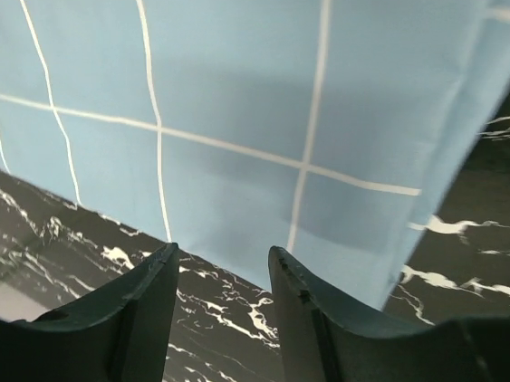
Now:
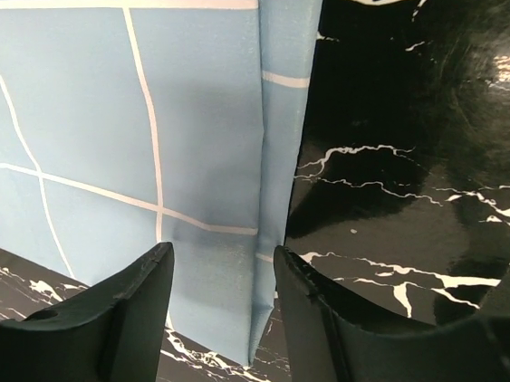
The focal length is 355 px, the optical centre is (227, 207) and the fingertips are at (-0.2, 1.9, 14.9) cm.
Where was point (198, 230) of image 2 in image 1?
[348, 188]
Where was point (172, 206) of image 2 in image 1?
[321, 163]
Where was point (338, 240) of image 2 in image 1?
[508, 207]
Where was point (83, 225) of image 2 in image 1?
[198, 185]
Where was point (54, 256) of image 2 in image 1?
[154, 217]
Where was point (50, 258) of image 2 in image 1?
[147, 219]
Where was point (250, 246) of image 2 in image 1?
[407, 207]
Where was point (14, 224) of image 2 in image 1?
[114, 181]
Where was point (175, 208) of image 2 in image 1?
[324, 165]
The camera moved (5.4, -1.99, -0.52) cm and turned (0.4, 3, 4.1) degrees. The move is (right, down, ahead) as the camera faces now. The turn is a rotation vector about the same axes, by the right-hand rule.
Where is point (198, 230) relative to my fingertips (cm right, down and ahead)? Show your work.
Match in image 1: (348, 188)
Lens distortion: small
With the camera's turn undone = (348, 188) rotated by (-0.4, -3, -4.1) degrees = (326, 183)
Shift in x = 326 - 198 = 128 px
Pixels from centre = 326 - 227 = 99 px
Depth = (focal length * move right - pixels from centre * move ahead) / shift = (355 * 5.4 - 99 * (-0.52)) / 128 = (1917 - (-51.48)) / 128 = 1968.48 / 128 = 15.4 cm
Right of the camera = (x - centre x) * depth / focal length = (198 - 227) * 15.4 / 355 = -1.3 cm
Down from the camera = (y - centre y) * depth / focal length = (230 - 207) * 15.4 / 355 = 1.0 cm
Offset = (right, down, depth) - fingertips = (-1.3, 1.0, 15.4) - (-0.2, 1.9, 14.9) = (-1.1, -0.9, 0.5) cm
Between the fingers? maybe
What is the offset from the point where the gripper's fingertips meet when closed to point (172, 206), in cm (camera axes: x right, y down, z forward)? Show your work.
Match in image 1: (321, 163)
Lens distortion: small
With the camera's turn undone = (321, 163) rotated by (-0.4, -3, -4.1) degrees = (298, 160)
Shift in x = 298 - 172 = 126 px
Pixels from centre = 298 - 227 = 71 px
Depth = (focal length * move right - pixels from centre * move ahead) / shift = (355 * 5.4 - 71 * (-0.52)) / 126 = (1917 - (-36.92)) / 126 = 1953.92 / 126 = 15.5 cm
Right of the camera = (x - centre x) * depth / focal length = (172 - 227) * 15.5 / 355 = -2.4 cm
Down from the camera = (y - centre y) * depth / focal length = (206 - 207) * 15.5 / 355 = 0.0 cm
Offset = (right, down, depth) - fingertips = (-2.4, 0.0, 15.5) - (-0.2, 1.9, 14.9) = (-2.2, -1.9, 0.6) cm
Between the fingers? no
